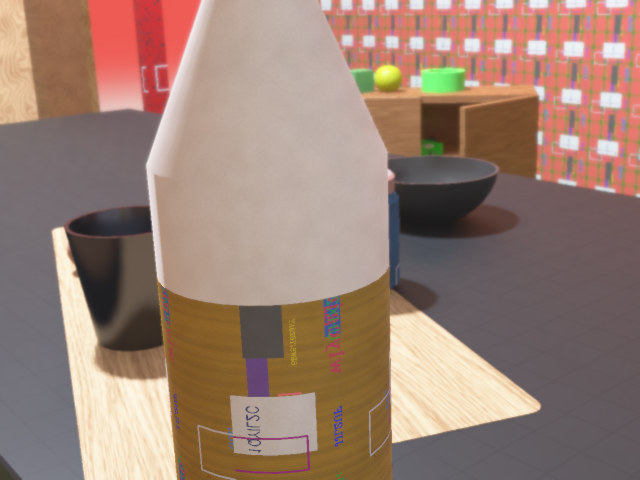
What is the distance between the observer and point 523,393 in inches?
19.66

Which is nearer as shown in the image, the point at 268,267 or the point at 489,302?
the point at 268,267

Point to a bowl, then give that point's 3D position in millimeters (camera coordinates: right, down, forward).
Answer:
(440,196), at (119, -43, 819)

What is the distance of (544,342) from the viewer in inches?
22.45

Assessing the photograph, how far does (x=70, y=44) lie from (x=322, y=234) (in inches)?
77.04

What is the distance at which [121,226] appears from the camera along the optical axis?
62.3 centimetres

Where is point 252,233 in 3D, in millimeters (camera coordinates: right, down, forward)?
(-19, -2, 232)

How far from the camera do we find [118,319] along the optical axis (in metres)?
0.570

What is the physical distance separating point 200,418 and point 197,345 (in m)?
0.025

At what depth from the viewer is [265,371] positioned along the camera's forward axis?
0.244 m

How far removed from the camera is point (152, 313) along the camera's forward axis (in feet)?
1.881

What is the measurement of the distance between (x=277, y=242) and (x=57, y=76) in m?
1.944

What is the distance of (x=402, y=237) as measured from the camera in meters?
0.825

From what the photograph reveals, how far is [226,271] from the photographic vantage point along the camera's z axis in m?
0.237

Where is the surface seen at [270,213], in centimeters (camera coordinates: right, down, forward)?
(-1.4, -0.7, 23.1)

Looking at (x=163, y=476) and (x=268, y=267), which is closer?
(x=268, y=267)

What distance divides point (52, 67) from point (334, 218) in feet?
6.364
